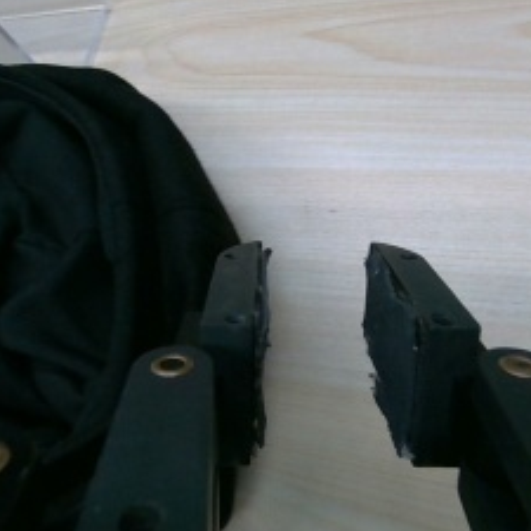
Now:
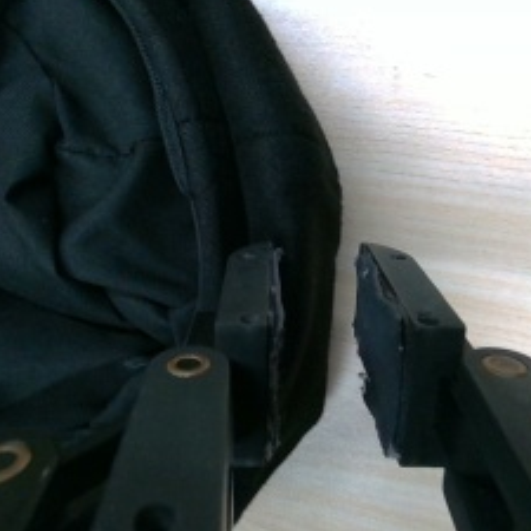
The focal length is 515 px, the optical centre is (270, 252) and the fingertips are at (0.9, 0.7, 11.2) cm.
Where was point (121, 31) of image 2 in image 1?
[82, 149]
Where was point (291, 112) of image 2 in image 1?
[201, 195]
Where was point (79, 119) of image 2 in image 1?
[37, 220]
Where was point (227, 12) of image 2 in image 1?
[163, 136]
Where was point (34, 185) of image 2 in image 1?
out of view
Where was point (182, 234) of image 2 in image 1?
[102, 317]
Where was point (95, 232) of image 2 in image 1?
[30, 304]
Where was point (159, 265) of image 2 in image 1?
[80, 339]
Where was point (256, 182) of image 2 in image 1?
[170, 246]
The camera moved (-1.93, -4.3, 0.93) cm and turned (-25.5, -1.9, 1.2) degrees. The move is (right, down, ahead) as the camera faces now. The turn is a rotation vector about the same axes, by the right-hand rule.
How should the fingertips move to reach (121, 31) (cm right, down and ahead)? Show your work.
Same point in image 1: (82, 149)
Lens distortion: small
With the camera's turn undone = (82, 149) rotated by (25.5, 1.9, -1.2) degrees = (57, -125)
Disparity in y = -125 - 31 = -156 px
Pixels from centre = -125 - 252 = -377 px
Depth = (focal length * move down - pixels from centre * move ahead) / disparity = (515 * (-4.3) - (-377) * 0.93) / (-156) = (-2214.5 - (-350.61)) / (-156) = -1863.89 / (-156) = 11.9 cm
Right of the camera = (x - centre x) * depth / focal length = (121 - 270) * 11.9 / 515 = -3.4 cm
Down from the camera = (y - centre y) * depth / focal length = (31 - 252) * 11.9 / 515 = -5.1 cm
Offset = (right, down, depth) - fingertips = (-3.4, -5.1, 11.9) - (0.9, 0.7, 11.2) = (-4.3, -5.8, 0.7) cm
Would closing now pinch that exact spot? no
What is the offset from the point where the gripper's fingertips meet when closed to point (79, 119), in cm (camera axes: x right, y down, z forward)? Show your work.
Same point in image 1: (37, 220)
Lens distortion: small
With the camera's turn undone = (37, 220) rotated by (25.5, 1.9, -1.2) degrees = (24, -26)
Disparity in y = -26 - 119 = -145 px
Pixels from centre = -26 - 252 = -278 px
Depth = (focal length * move down - pixels from centre * move ahead) / disparity = (515 * (-4.3) - (-278) * 0.93) / (-145) = (-2214.5 - (-258.54)) / (-145) = -1955.96 / (-145) = 13.5 cm
Right of the camera = (x - centre x) * depth / focal length = (79 - 270) * 13.5 / 515 = -5.0 cm
Down from the camera = (y - centre y) * depth / focal length = (119 - 252) * 13.5 / 515 = -3.5 cm
Offset = (right, down, depth) - fingertips = (-5.0, -3.5, 13.5) - (0.9, 0.7, 11.2) = (-5.9, -4.2, 2.3) cm
Would closing now pinch that exact spot? no
